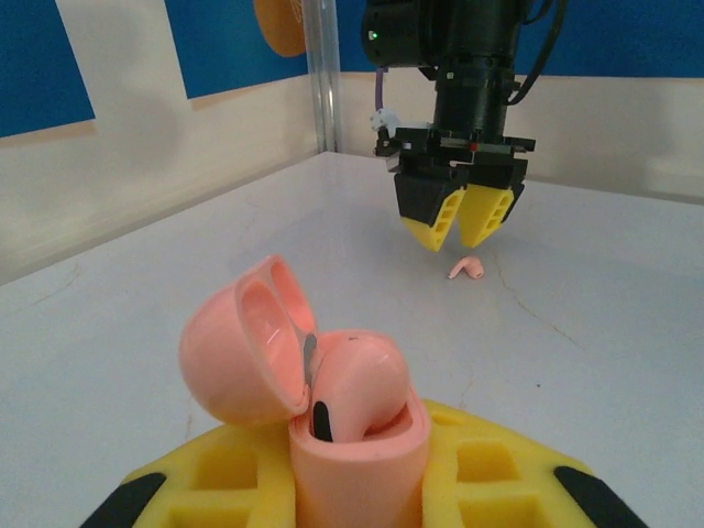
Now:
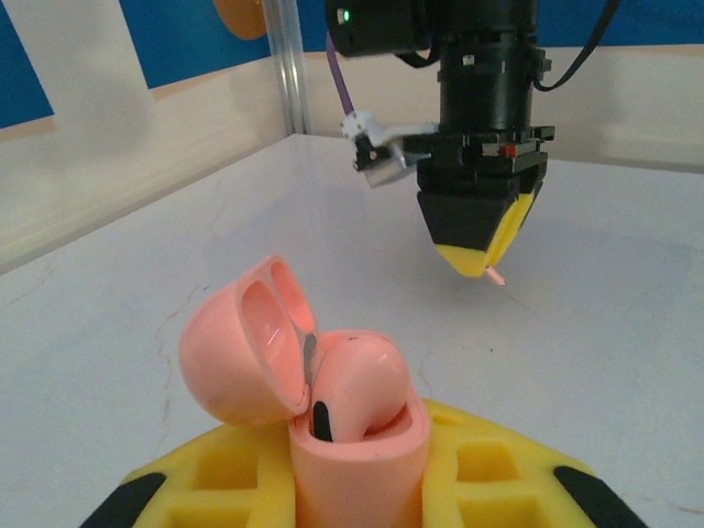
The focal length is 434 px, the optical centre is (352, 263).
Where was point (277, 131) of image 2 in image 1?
[309, 148]
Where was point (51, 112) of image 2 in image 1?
[92, 116]
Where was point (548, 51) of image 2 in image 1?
[593, 80]
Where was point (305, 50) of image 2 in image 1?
[342, 69]
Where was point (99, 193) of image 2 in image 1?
[131, 198]
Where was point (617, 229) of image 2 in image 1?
[668, 265]
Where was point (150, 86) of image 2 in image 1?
[189, 96]
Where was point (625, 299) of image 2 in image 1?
[683, 341]
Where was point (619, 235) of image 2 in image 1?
[671, 272]
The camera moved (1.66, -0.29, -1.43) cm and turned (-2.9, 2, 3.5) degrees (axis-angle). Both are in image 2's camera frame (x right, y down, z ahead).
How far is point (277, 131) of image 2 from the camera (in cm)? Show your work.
Match in image 1: (309, 148)
Lens distortion: small
With the camera's turn undone = (309, 148) rotated by (2.9, -2, -3.5) degrees = (285, 127)
Shift in x = 285 - 277 = 8 px, too small to triangulate
Depth ≈ 79.1 cm
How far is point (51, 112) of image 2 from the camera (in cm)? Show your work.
Match in image 1: (92, 116)
Lens distortion: small
With the camera's turn undone = (92, 116) rotated by (2.9, -2, -3.5) degrees = (56, 105)
Shift in y = 105 - 112 = -7 px, too small to triangulate
Depth ≈ 48.2 cm
